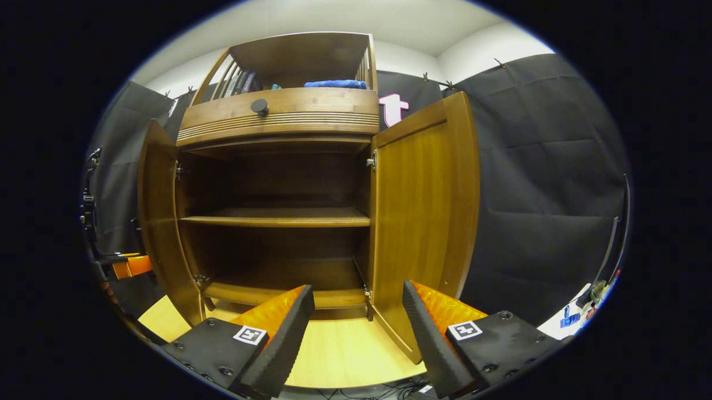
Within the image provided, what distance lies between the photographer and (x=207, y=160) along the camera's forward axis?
485 mm

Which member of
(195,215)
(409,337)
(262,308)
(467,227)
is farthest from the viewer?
(195,215)

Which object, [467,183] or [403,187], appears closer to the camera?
[467,183]

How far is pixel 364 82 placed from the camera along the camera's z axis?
0.437 m

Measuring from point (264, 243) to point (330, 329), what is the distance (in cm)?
50.4

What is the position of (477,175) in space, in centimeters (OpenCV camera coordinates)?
(12.7, -3.0, 16.4)

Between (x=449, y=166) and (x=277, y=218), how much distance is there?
408mm

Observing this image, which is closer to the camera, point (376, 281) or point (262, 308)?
point (262, 308)

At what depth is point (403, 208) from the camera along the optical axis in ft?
1.024

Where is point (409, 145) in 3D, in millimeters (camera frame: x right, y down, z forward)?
(87, -100, 281)

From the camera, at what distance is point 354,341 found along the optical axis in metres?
0.387

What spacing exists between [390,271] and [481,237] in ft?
2.640

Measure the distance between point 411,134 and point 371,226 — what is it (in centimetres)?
26.9

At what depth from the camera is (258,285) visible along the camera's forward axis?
1.677 feet

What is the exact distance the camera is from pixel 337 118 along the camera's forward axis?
402 mm

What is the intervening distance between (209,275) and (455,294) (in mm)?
699

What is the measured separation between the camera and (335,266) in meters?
0.728

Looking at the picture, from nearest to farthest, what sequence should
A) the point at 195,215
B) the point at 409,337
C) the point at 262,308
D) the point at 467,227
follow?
1. the point at 262,308
2. the point at 467,227
3. the point at 409,337
4. the point at 195,215

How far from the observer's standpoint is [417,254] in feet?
0.877

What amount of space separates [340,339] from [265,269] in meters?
0.430

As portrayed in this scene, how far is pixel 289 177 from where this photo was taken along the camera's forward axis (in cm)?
71.5

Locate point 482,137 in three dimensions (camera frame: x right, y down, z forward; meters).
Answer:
(0.743, -0.427, 0.855)

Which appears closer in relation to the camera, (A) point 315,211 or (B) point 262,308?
(B) point 262,308
